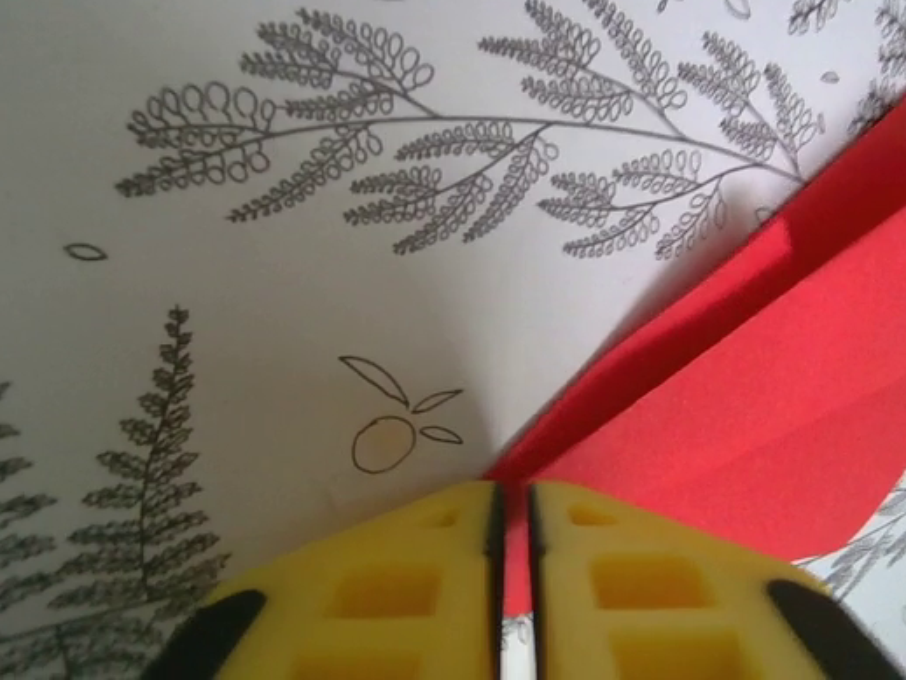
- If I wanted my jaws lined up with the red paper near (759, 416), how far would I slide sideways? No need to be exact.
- Looks like 5cm to the right.
